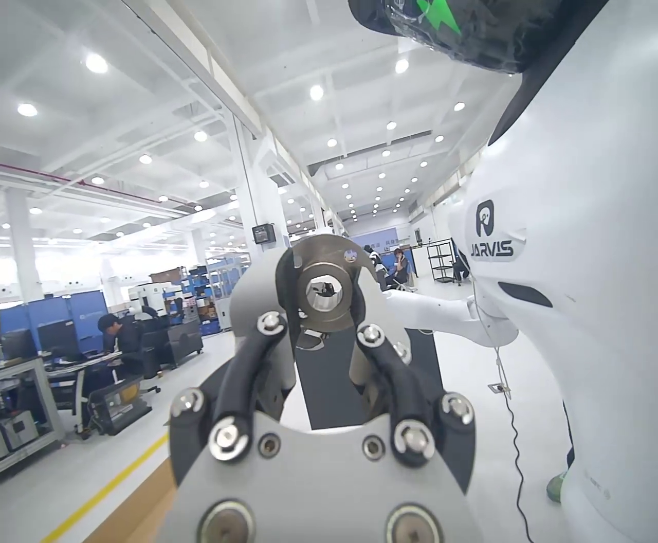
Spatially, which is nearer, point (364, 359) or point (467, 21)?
point (364, 359)

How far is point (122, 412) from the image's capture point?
2.460m

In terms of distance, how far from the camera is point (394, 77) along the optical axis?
13.858 ft

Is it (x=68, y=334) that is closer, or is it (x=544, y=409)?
(x=544, y=409)

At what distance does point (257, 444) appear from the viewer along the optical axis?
0.197ft

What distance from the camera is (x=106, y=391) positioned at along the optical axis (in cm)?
236.9

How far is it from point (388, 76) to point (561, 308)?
5.430 meters

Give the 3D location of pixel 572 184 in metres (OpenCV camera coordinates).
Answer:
(0.155, -0.056, 0.140)

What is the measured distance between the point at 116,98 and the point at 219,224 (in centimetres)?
391.8

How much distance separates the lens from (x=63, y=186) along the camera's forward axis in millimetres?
4512

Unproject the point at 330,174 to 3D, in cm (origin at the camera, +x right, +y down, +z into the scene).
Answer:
(29.7, -299.7, 731.9)

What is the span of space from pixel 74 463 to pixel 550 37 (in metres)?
3.437

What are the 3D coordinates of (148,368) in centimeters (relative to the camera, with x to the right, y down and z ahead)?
(-240.2, 130.5, 331.7)

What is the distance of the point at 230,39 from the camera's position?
2986 millimetres

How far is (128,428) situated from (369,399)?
342.8 centimetres

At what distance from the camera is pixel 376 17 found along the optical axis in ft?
0.850

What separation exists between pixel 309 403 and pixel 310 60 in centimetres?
447.8

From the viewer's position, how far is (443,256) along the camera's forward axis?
597.0 cm

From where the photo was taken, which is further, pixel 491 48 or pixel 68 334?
pixel 68 334

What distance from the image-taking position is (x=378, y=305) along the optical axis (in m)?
0.102

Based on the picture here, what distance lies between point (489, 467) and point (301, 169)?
23.364 feet

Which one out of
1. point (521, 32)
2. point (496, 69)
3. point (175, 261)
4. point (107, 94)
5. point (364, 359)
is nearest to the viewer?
point (364, 359)

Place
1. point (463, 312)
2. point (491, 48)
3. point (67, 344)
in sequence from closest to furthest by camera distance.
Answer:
point (491, 48), point (463, 312), point (67, 344)
